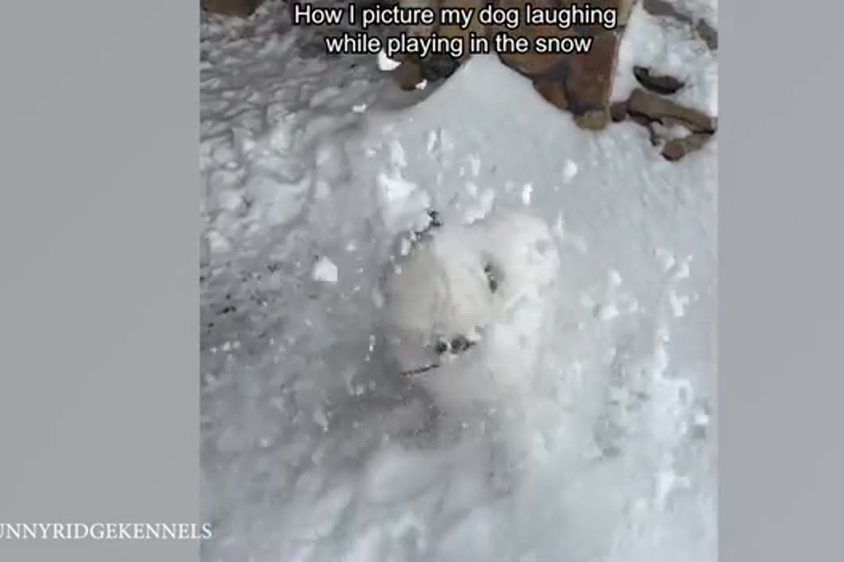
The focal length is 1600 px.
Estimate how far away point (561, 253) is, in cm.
388.0
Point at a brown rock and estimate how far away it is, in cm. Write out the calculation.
Pixel: (669, 112)
Endpoints: (627, 100), (717, 128)
Apparent span = sqrt((717 - 627)^2 + (128 - 100)^2) = 94 px
Actual span ≈ 23.0 cm
Depth = focal length * actual span / apparent span = 1600 * 23.0 / 94 = 391.5 cm
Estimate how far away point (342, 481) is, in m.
3.813
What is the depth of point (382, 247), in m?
3.877
